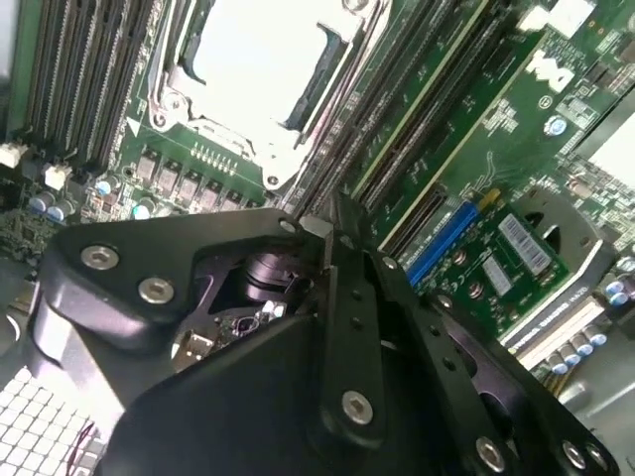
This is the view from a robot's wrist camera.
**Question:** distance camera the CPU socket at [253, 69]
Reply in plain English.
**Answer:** From the viewpoint of this photo, the CPU socket at [253, 69] is 15.4 centimetres away.

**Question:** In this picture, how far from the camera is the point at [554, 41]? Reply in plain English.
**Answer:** The photo places the point at [554, 41] at a depth of 14.9 centimetres.

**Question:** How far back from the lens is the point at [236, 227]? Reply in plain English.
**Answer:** From where the picture was taken, the point at [236, 227] is about 10.5 centimetres away.

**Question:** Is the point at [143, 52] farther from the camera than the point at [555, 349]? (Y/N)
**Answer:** N

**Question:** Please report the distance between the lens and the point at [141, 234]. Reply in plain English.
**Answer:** The camera sees the point at [141, 234] at a depth of 8.5 centimetres.

